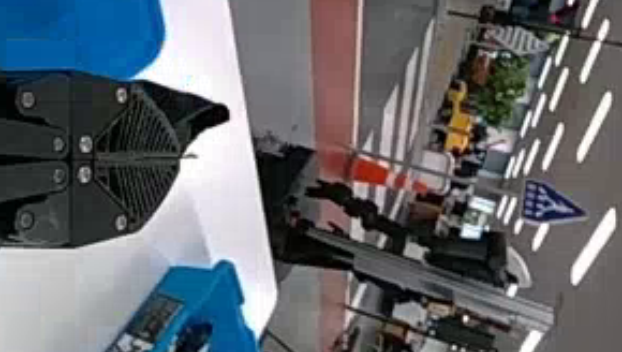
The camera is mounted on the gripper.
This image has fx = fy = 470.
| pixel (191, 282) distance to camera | 0.555 m |
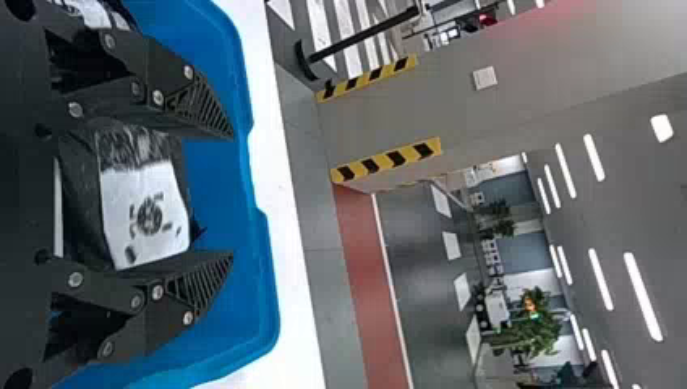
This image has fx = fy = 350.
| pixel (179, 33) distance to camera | 0.335 m |
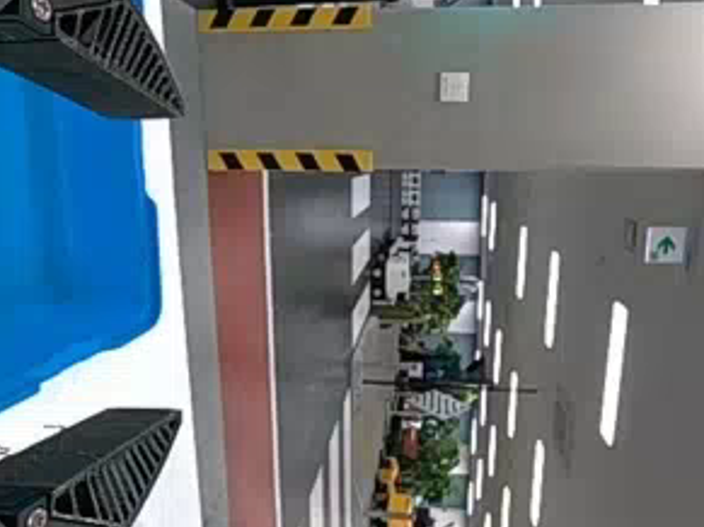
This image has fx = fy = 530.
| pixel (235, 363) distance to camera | 3.016 m |
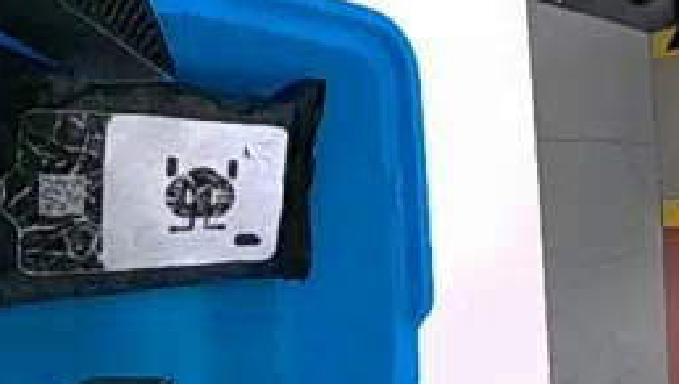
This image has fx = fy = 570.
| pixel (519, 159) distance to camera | 0.378 m |
